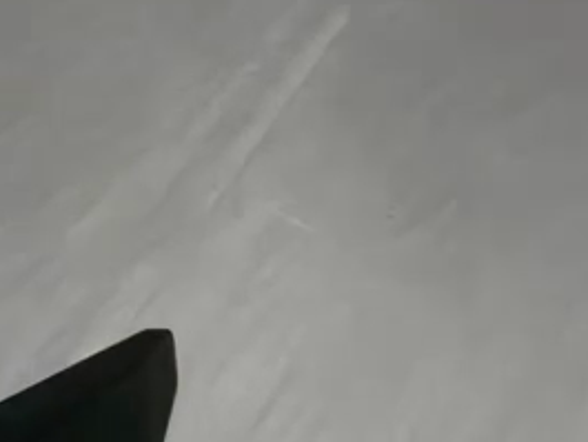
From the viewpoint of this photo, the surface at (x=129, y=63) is 236 millimetres away.
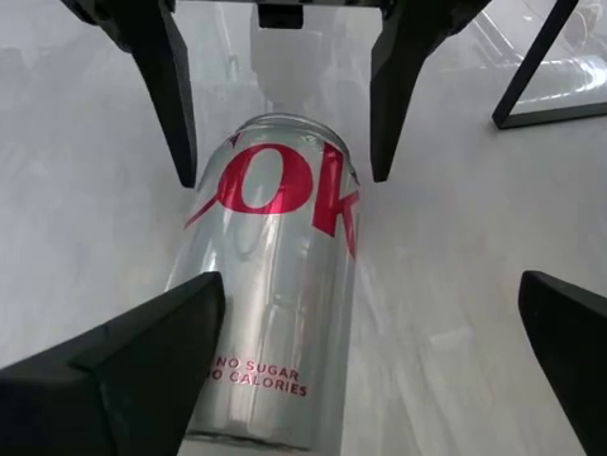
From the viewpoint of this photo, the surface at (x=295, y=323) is 109 millimetres away.
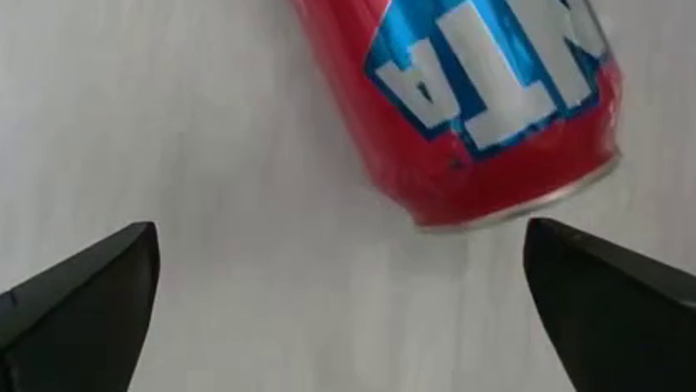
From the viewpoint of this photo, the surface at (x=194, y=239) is 171 millimetres away.
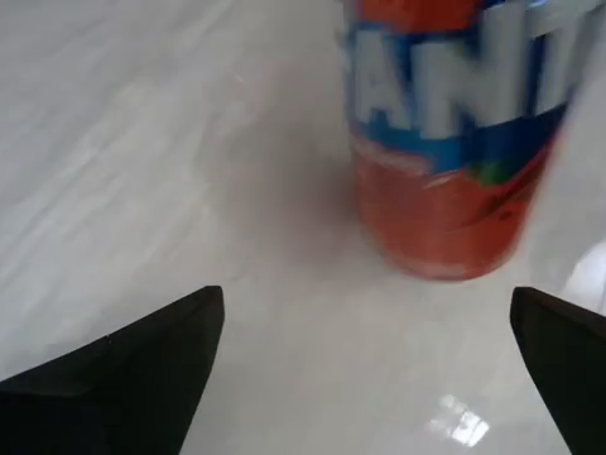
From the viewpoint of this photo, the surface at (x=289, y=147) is 173 millimetres away.
